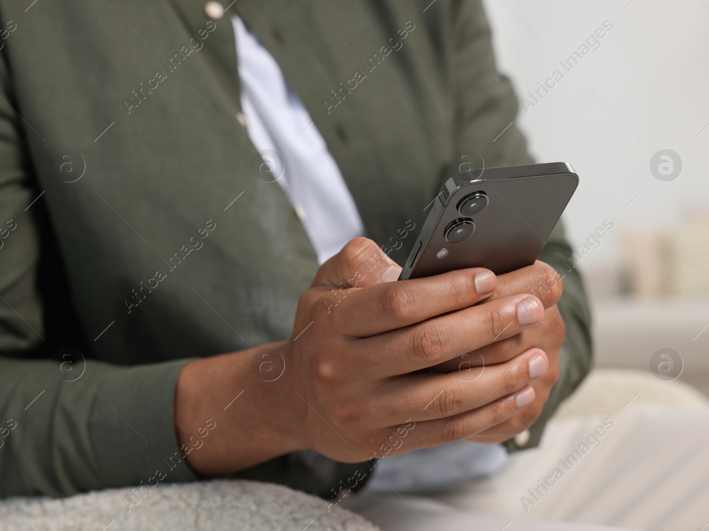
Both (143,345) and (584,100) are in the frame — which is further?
(584,100)

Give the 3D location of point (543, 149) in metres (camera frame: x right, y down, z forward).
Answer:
(0.97, -0.60, 2.93)

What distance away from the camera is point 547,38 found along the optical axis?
9.33 ft

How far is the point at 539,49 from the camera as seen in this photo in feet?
9.52

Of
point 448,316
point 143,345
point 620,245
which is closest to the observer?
point 448,316

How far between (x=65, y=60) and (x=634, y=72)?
2719 mm

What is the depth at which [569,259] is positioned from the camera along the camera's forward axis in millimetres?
654

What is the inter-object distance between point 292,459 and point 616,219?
2.66 metres

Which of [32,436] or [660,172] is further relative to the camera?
[660,172]

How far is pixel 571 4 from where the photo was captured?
2.72 meters

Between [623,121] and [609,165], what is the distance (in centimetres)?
22

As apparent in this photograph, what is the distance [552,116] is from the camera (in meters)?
2.88

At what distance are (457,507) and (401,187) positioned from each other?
1.15 feet

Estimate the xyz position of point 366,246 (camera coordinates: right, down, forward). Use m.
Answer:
(0.01, -0.01, 0.38)

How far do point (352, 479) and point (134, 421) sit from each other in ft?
0.69

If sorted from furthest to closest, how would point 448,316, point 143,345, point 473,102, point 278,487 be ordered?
point 473,102
point 143,345
point 278,487
point 448,316

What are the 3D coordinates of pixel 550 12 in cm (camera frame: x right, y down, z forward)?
(97, -125, 281)

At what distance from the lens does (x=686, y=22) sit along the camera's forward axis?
2673 mm

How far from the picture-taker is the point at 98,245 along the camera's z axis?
1.77 ft

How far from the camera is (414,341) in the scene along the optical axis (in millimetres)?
342

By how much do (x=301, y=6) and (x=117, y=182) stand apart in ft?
1.05

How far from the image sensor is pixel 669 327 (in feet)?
6.40
